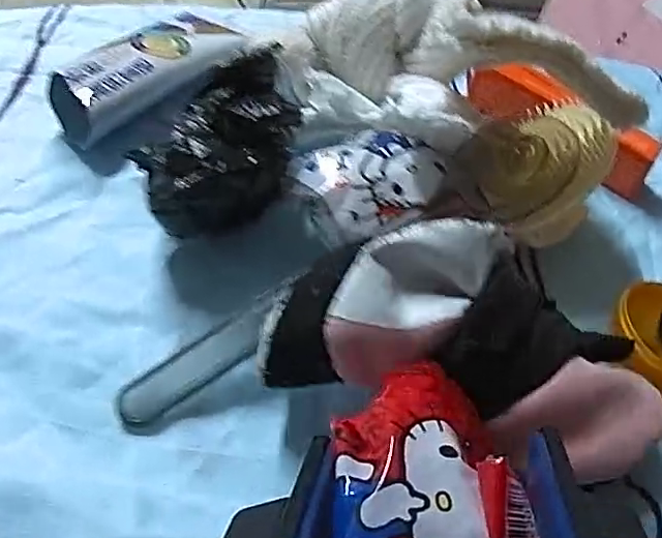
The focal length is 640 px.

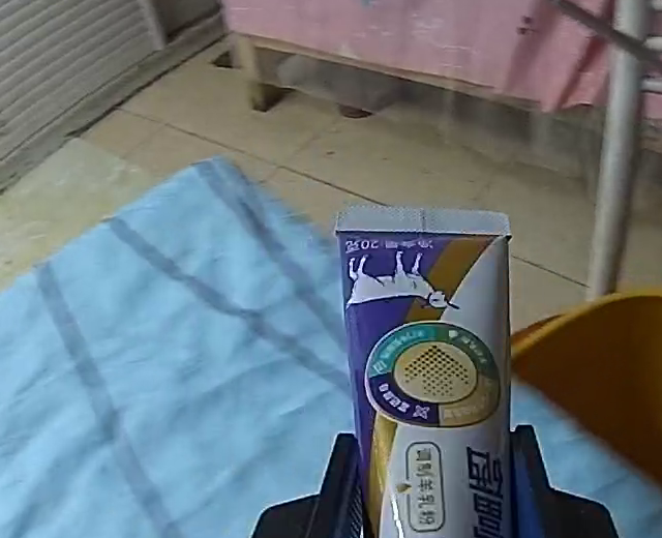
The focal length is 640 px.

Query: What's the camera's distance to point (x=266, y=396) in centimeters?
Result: 21.8 cm
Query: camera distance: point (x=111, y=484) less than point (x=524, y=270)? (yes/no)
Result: yes
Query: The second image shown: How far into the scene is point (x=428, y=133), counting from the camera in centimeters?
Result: 160.1 cm
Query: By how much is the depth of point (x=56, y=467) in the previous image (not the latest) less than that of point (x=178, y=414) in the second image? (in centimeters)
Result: 8.6 cm
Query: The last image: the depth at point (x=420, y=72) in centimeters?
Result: 135.5 cm
